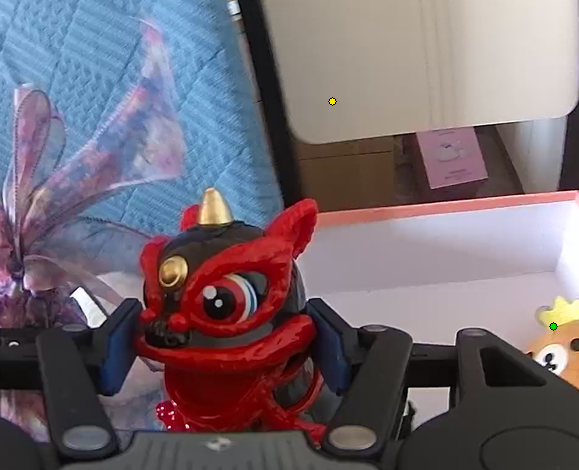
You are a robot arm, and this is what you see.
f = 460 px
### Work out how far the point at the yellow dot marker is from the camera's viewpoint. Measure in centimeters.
37.9cm.

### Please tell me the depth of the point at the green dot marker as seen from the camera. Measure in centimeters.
33.7cm.

